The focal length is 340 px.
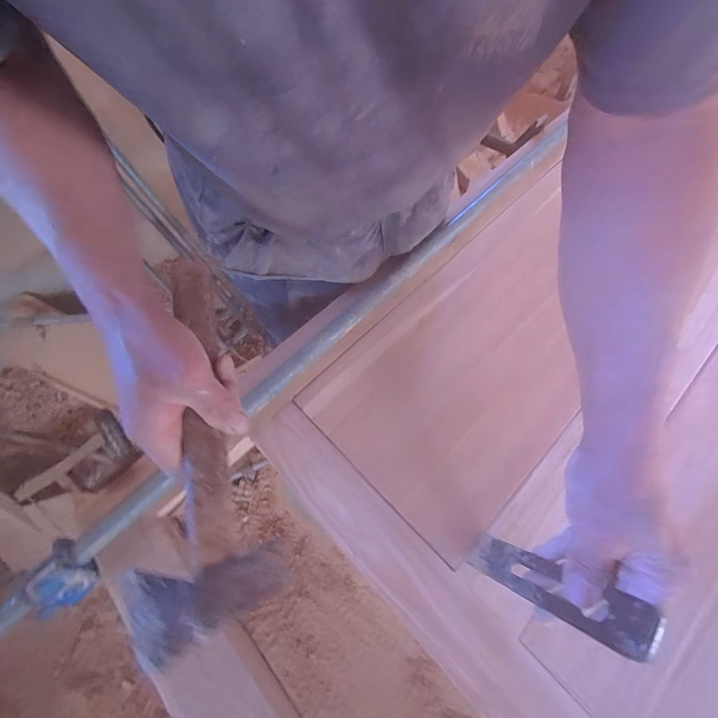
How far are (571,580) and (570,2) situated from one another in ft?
1.229

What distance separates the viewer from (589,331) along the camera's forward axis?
0.263m

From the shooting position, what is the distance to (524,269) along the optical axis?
1.713 feet

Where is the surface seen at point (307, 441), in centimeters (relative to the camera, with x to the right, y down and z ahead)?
(-6.7, 10.6, 43.6)

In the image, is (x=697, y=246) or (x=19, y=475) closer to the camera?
(x=697, y=246)

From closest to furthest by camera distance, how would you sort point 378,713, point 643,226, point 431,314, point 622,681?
point 643,226 → point 622,681 → point 431,314 → point 378,713

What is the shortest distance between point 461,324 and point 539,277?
0.149 m

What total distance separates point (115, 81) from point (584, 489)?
1.319ft

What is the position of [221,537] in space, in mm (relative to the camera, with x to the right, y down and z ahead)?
(-94, 122, 231)

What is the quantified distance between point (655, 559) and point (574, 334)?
0.163 meters

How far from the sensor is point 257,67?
0.195m

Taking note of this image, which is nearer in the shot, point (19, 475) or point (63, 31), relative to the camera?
point (63, 31)

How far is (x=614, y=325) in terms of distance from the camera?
0.249 metres

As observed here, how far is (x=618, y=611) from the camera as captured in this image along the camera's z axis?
23.2 centimetres

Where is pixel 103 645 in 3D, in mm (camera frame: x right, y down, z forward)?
(-757, 848, 999)

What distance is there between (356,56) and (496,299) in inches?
15.01

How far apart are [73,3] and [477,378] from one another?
45.4cm

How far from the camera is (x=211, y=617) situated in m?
0.211

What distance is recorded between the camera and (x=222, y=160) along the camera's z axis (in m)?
0.252

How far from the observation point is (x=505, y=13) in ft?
0.588

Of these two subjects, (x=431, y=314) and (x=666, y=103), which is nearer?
(x=666, y=103)

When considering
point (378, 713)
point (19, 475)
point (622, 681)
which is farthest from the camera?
point (19, 475)

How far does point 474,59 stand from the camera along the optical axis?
205mm
